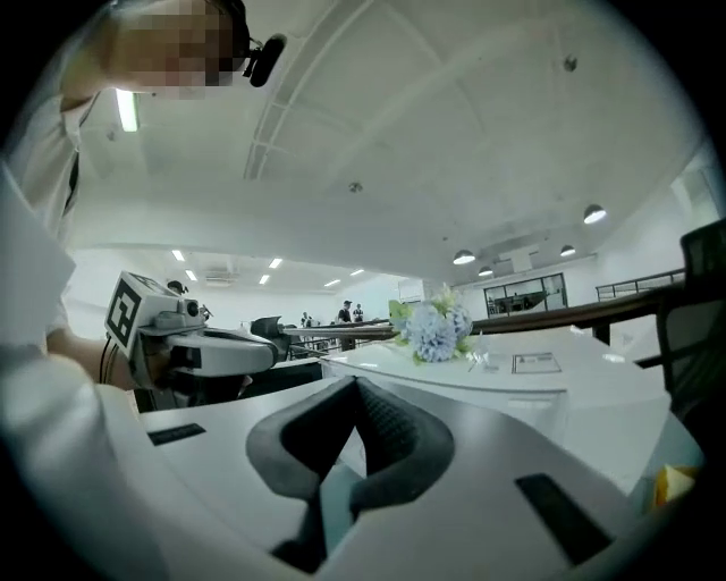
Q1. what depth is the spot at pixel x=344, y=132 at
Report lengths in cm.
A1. Its depth is about 186.4 centimetres.

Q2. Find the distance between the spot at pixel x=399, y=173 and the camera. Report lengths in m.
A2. Estimated at 2.556 metres.

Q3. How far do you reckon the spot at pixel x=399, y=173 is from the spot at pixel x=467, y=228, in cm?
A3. Roughly 256.5 centimetres in a straight line.

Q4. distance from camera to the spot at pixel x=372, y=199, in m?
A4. I'd estimate 3.069 metres.

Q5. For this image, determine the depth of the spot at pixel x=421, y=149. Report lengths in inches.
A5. 84.3 inches.

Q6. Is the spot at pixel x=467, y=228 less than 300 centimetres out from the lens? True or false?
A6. False

